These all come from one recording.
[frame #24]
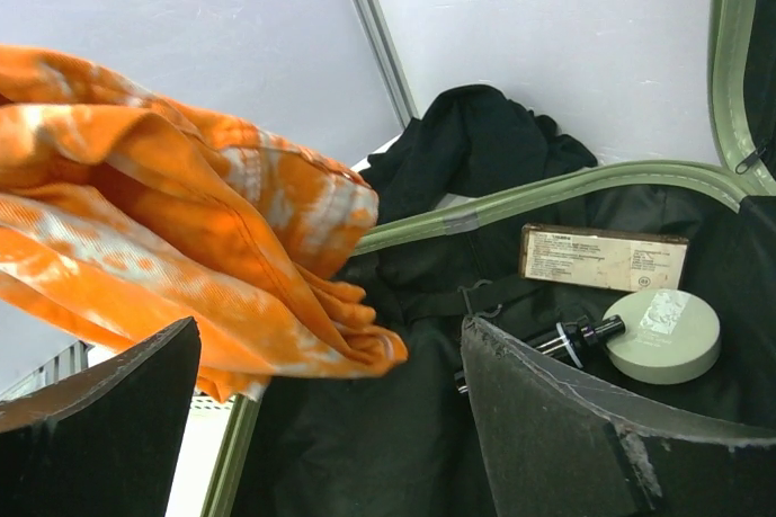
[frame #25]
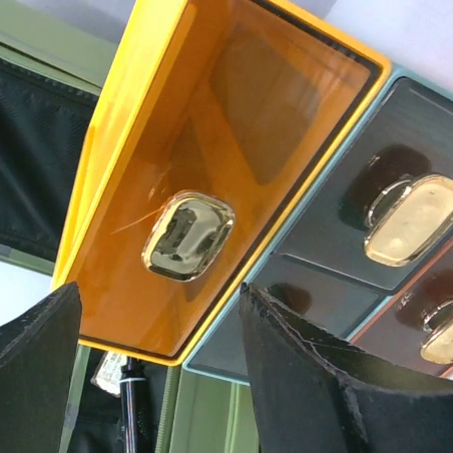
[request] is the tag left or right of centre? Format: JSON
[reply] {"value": "left"}
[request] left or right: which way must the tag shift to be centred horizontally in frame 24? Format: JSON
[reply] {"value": "left"}
